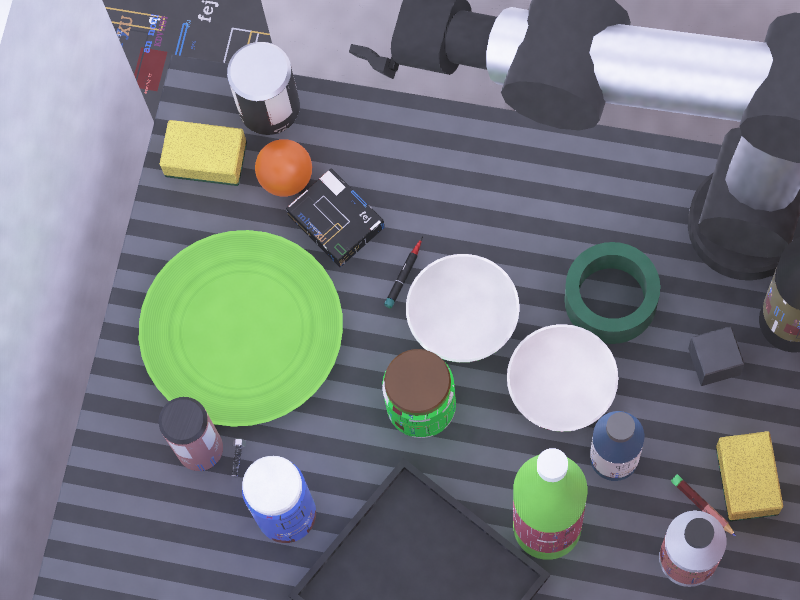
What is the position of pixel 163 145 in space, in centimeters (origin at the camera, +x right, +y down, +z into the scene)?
(-27.8, -18.1, 240.0)

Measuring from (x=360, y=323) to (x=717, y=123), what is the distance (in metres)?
0.95

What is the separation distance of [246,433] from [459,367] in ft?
0.83

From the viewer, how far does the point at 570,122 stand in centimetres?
206.6

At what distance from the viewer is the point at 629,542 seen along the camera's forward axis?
2.27 metres

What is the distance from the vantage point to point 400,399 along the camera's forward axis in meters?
2.22

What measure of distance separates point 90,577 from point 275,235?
445mm

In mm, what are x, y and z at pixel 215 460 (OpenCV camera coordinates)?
(-208, 181, 2300)

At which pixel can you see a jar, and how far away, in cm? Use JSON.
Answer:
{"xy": [419, 393], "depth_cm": 222.1}

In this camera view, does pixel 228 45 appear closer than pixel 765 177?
No

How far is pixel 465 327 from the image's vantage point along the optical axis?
2347 mm

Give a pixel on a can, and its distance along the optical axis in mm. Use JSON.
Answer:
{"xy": [263, 88], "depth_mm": 2336}

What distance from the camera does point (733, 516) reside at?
2240 millimetres

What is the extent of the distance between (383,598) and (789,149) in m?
0.67

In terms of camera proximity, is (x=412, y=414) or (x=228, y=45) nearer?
(x=412, y=414)

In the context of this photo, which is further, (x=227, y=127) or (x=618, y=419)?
(x=227, y=127)

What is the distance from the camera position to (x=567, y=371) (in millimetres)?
2325

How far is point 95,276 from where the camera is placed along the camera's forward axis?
8.465ft

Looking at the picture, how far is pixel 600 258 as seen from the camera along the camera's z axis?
232.4 centimetres
